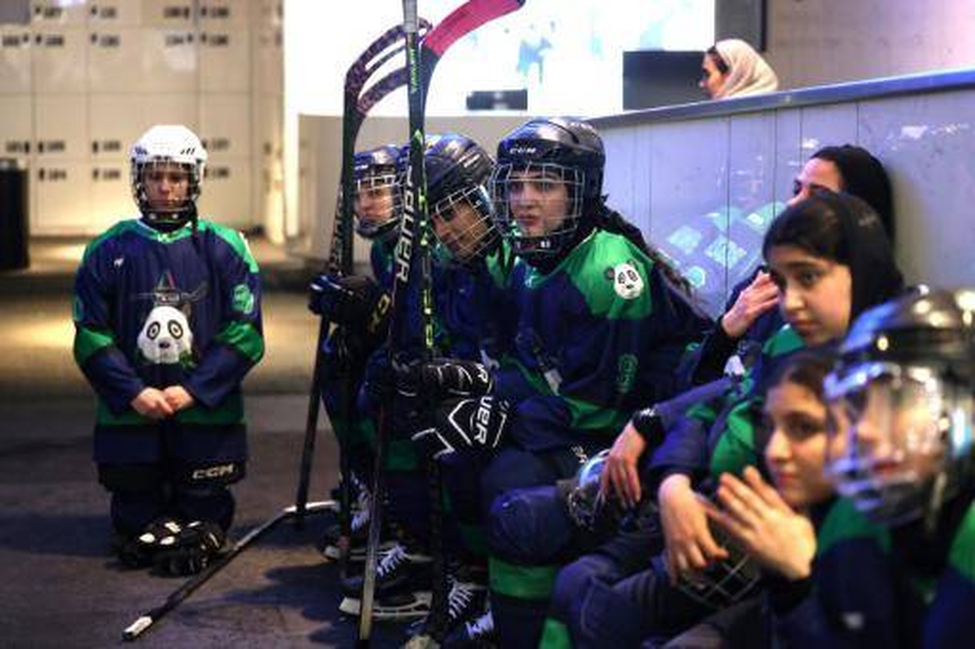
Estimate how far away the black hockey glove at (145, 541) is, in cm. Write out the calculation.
Opposite edges: (115, 556), (182, 526)
True size ≈ 25.4 cm
Size in the image = sqrt((182 - 115)^2 + (556 - 526)^2) = 73 px
Focal length ≈ 1710 px
Depth = focal length * true size / size in the image = 1710 * 25.4 / 73 = 595.0 cm
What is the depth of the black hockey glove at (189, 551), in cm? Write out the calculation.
Opposite edges: (143, 543), (226, 543)
True size ≈ 28.7 cm
Size in the image = 226 - 143 = 83 px
Depth = focal length * true size / size in the image = 1710 * 28.7 / 83 = 591.3 cm
